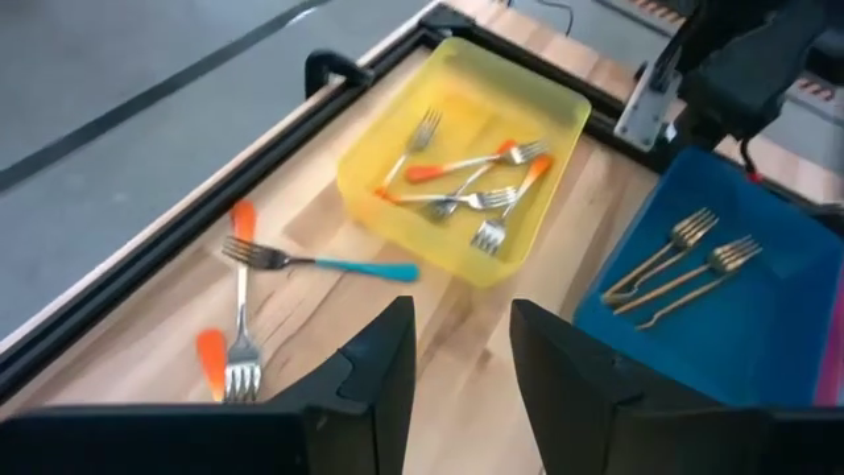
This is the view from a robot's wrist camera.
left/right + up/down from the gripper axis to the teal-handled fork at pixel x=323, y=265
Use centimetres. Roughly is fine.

It's 11 centimetres left and 10 centimetres down.

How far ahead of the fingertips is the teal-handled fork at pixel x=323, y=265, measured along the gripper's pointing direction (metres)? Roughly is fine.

The teal-handled fork at pixel x=323, y=265 is 0.27 metres ahead.

